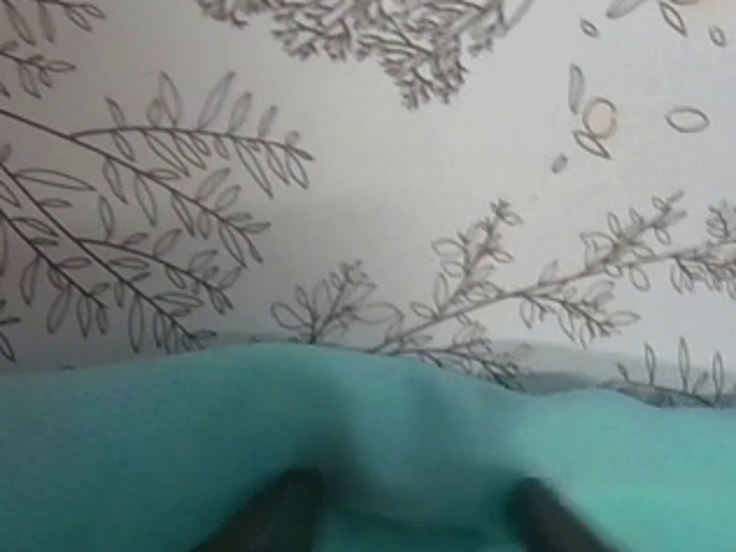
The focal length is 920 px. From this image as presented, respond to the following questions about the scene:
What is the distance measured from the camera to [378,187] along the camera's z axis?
5.60 inches

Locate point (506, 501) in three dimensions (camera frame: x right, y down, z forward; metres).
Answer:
(0.022, 0.036, 0.141)

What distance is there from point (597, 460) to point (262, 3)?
0.09 m

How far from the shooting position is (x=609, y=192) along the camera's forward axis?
0.15m

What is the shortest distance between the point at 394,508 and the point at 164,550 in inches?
1.40

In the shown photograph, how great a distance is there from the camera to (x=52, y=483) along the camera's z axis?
0.404ft

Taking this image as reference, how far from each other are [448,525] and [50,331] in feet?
0.22

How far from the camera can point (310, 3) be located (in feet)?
0.44

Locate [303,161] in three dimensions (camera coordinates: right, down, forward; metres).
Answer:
(-0.009, -0.016, 0.138)

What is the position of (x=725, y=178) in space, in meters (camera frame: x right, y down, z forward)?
(0.062, -0.017, 0.159)

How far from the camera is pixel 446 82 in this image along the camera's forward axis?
141 mm

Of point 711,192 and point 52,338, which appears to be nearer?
point 52,338

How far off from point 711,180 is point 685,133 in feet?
0.03

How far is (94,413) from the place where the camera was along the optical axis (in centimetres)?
12.4

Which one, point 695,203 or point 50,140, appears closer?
point 50,140

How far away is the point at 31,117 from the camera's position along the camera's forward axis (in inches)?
5.01

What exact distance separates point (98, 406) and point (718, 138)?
109 millimetres

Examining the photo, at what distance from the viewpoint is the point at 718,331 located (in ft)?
0.55

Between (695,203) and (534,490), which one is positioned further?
(695,203)

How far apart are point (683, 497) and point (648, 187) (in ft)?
0.18

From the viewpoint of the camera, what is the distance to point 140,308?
0.14 metres
